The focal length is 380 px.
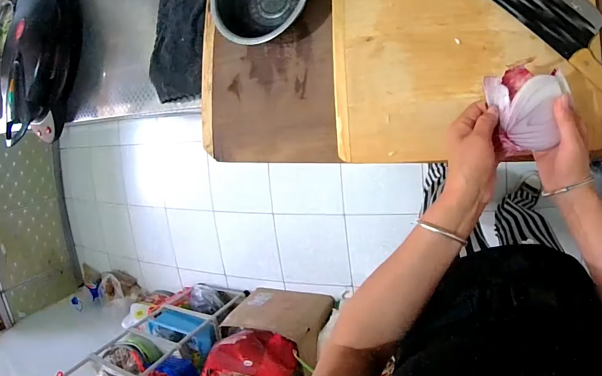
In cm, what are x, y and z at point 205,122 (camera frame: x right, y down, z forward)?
(-16.7, -10.3, 63.4)

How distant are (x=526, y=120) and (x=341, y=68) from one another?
0.869 ft

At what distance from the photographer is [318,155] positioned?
1.855ft

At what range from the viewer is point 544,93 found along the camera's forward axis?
0.320 meters

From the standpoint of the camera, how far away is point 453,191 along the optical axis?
0.358 meters

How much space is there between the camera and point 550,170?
0.351 meters

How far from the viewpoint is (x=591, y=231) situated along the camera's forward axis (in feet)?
1.021

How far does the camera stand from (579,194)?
320mm

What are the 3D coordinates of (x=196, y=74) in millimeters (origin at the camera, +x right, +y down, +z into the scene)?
(-203, -197, 667)

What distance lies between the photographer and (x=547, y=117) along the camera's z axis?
327 mm

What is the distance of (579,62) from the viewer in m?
0.372

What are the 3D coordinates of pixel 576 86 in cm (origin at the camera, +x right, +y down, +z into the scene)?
(35.5, -12.9, 39.0)

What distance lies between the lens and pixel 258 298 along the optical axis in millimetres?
1475
